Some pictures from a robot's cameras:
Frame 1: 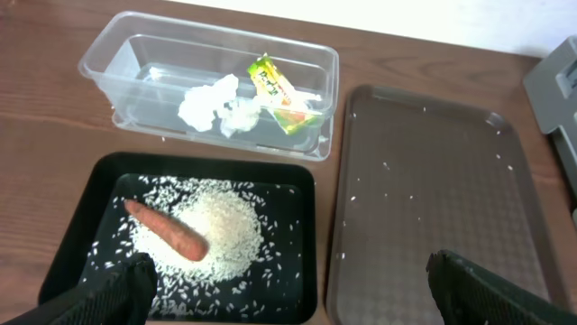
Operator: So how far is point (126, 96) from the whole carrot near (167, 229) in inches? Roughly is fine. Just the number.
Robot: 7
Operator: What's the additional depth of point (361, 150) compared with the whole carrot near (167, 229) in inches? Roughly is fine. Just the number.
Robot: 5
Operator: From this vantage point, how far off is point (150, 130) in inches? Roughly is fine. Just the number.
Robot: 17
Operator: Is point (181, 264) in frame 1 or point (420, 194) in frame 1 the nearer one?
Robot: point (181, 264) in frame 1
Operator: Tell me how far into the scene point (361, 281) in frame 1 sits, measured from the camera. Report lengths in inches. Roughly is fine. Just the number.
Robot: 14
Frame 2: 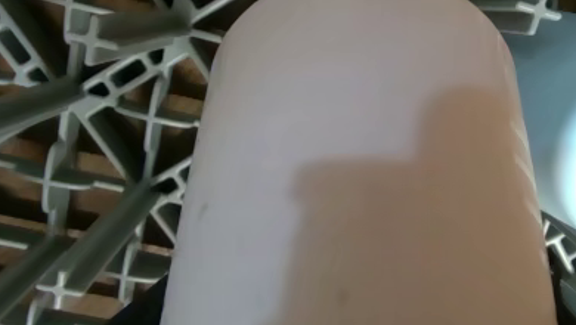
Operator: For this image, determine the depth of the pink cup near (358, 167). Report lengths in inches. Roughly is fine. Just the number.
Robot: 3
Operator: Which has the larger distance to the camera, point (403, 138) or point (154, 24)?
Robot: point (154, 24)
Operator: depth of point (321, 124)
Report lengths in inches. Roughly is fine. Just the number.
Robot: 3
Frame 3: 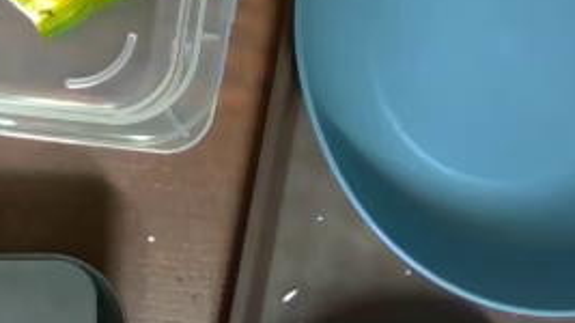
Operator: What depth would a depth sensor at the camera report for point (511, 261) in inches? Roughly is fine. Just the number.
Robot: 11
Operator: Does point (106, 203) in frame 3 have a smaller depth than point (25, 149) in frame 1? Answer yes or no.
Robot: Yes.
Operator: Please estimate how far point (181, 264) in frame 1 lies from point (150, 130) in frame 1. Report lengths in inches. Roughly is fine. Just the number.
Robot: 8
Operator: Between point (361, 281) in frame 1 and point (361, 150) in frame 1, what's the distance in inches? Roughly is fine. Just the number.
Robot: 8
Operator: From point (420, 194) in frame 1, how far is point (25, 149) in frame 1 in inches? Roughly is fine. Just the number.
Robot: 22
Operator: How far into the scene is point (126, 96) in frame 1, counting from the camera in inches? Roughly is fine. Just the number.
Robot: 15
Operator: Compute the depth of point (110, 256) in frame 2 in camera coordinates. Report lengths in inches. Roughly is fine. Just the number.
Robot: 7
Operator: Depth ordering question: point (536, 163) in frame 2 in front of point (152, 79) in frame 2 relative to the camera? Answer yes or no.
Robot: Yes.
